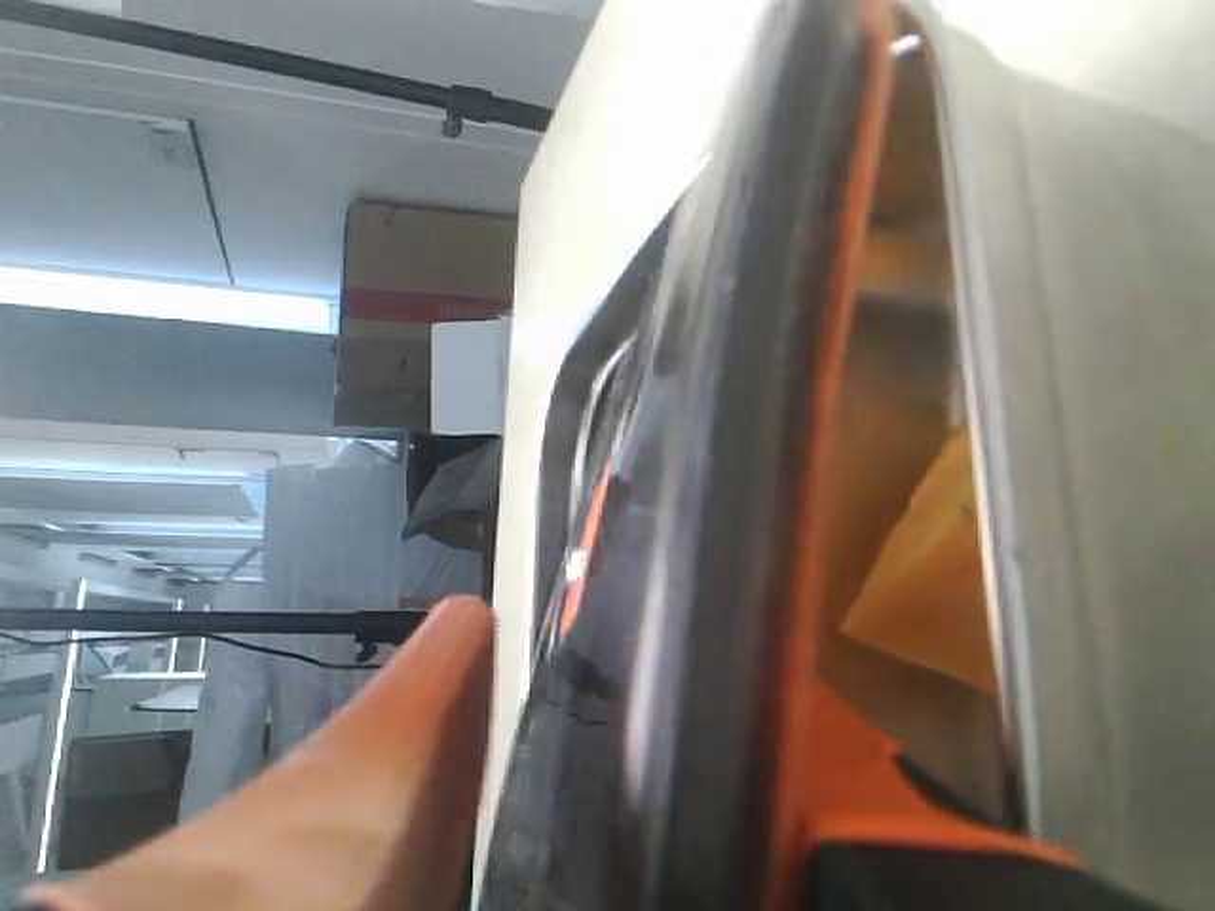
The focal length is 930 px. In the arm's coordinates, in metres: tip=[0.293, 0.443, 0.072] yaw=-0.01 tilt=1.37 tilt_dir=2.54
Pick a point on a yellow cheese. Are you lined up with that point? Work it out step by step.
Yellow cheese: pixel (931, 570)
Spot straight below the gripper: (1177, 670)
Gap right in the picture ≈ 0.000 m
Gap up in the picture ≈ 0.014 m
Picture right, in the arm's axes = (cos(yaw), sin(yaw)) = (cos(-0.01), sin(-0.01)) = (1.000, -0.010)
Picture up, in the arm's axes = (-sin(yaw), cos(yaw)) = (0.010, 1.000)
Move = gap right · picture right + gap up · picture up = 0.000 · (1.000, -0.010) + 0.014 · (0.010, 1.000) = (0.000, 0.014) m
Goal = tip + move = (0.293, 0.443) + (0.000, 0.014) = (0.293, 0.457) m
Length of the move = √(0.000² + 0.014²) = 0.014 m
Lined up (within 0.02 m)? 0.014 < 0.02, so yes
